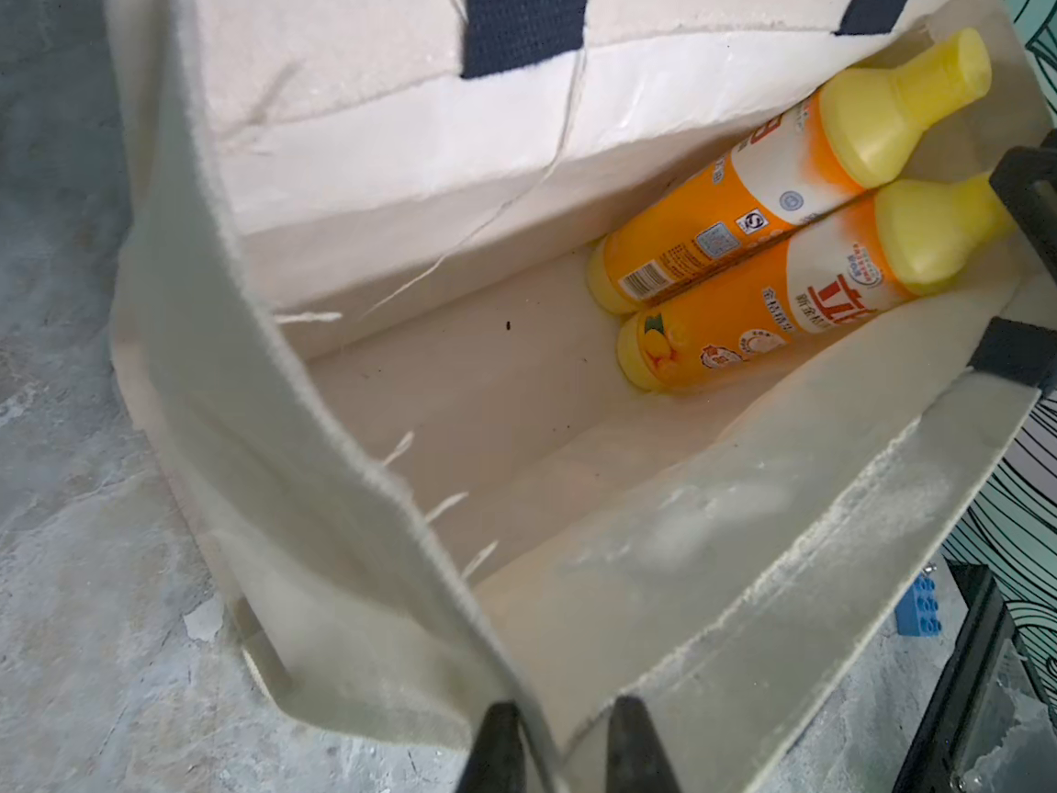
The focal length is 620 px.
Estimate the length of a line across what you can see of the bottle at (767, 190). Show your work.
True size: about 23.6 cm
Edge pixels: (600, 302), (984, 48)
Apparent size = sqrt((984 - 600)^2 + (302 - 48)^2) = 460 px
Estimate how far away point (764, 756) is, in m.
0.114
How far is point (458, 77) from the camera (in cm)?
12.4
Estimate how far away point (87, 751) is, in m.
0.234
